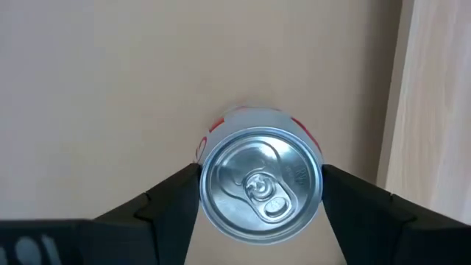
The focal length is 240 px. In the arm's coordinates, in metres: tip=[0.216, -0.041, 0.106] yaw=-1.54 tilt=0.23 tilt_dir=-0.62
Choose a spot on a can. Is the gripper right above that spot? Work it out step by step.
Can: pixel (259, 154)
Spot straight below the gripper: (262, 175)
Gap right in the image ≈ -0.004 m
Gap up in the image ≈ 0.011 m
Image right, in the arm's axes = (cos(yaw), sin(yaw)) = (cos(-1.54), sin(-1.54)) = (0.031, -1.000)
Image up, in the arm's axes = (-sin(yaw), cos(yaw)) = (1.000, 0.031)
Move = gap right × image right + gap up × image up = -0.004 × (0.031, -1.000) + 0.011 × (1.000, 0.031) = (0.011, 0.004) m
New position = tip + move = (0.216, -0.041) + (0.011, 0.004) = (0.227, -0.037) m
Length of the move = √(0.011² + 0.004²) = 0.012 m
Lined up (within 0.02 m)? 0.012 < 0.02, so yes
